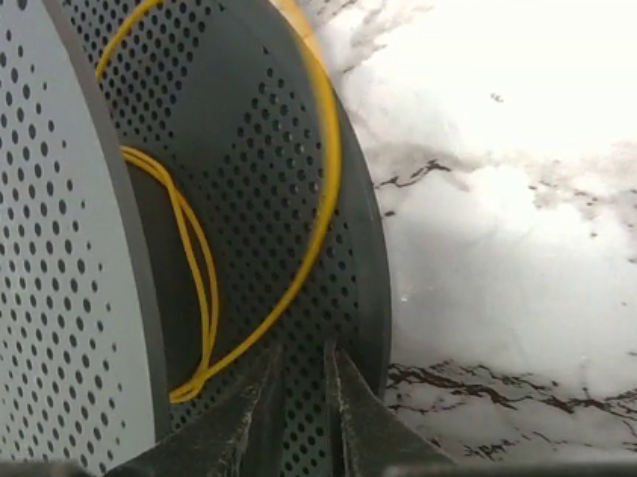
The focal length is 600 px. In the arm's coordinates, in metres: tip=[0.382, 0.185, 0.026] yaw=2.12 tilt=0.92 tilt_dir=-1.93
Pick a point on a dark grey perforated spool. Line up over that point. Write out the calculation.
Dark grey perforated spool: at (206, 88)
Spot straight below the gripper: (305, 363)
Error right in the image ≈ -0.032 m
Error up in the image ≈ 0.069 m
Image right, in the arm's axes = (cos(yaw), sin(yaw)) = (cos(2.12), sin(2.12)) = (-0.522, 0.853)
Image up, in the arm's axes = (-sin(yaw), cos(yaw)) = (-0.853, -0.522)
Move = error right × image right + error up × image up = -0.032 × (-0.522, 0.853) + 0.069 × (-0.853, -0.522) = (-0.042, -0.063) m
Target = tip + move = (0.382, 0.185) + (-0.042, -0.063) = (0.340, 0.122) m
Length of the move = √((-0.042)² + (-0.063)²) = 0.076 m
Lined up already (within 0.02 m)? 0.076 ≥ 0.02, so no
